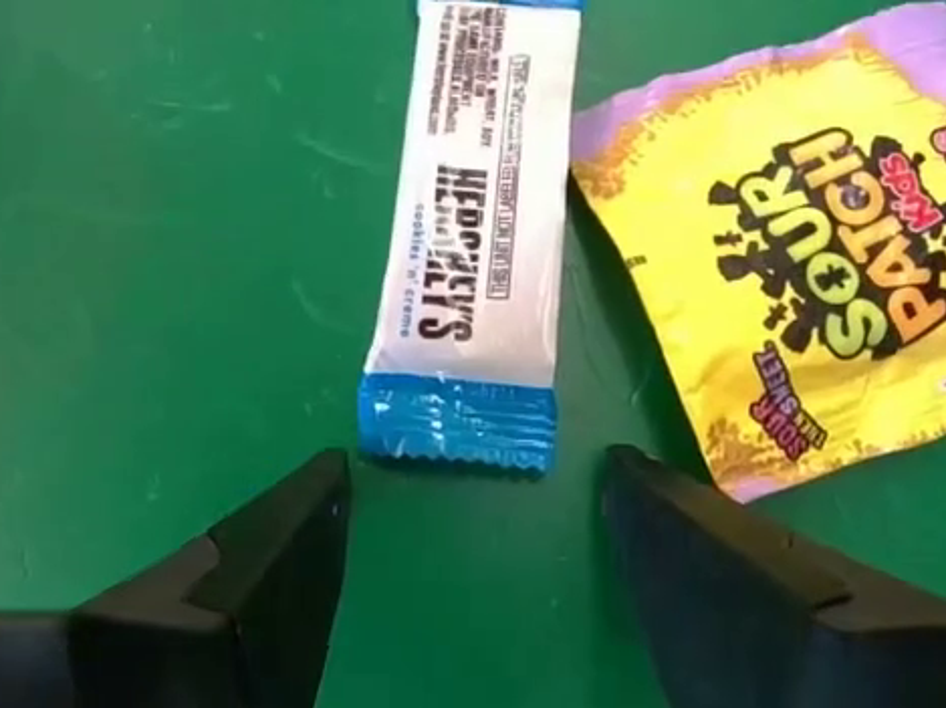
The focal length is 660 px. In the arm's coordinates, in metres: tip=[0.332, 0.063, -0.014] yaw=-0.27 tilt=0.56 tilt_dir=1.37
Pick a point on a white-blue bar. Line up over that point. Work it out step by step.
White-blue bar: pixel (468, 222)
Spot straight below the gripper: (486, 482)
Gap right in the picture ≈ -0.002 m
Gap up in the picture ≈ 0.042 m
Picture right, in the arm's axes = (cos(yaw), sin(yaw)) = (cos(-0.27), sin(-0.27)) = (0.964, -0.267)
Picture up, in the arm's axes = (-sin(yaw), cos(yaw)) = (0.267, 0.964)
Move = gap right * picture right + gap up * picture up = -0.002 * (0.964, -0.267) + 0.042 * (0.267, 0.964) = (0.009, 0.041) m
Goal = tip + move = (0.332, 0.063) + (0.009, 0.041) = (0.341, 0.104) m
Distance to move = sqrt(0.009^2 + 0.041^2) = 0.042 m
Already lined up (within 0.02 m)? 0.042 >= 0.02, so no
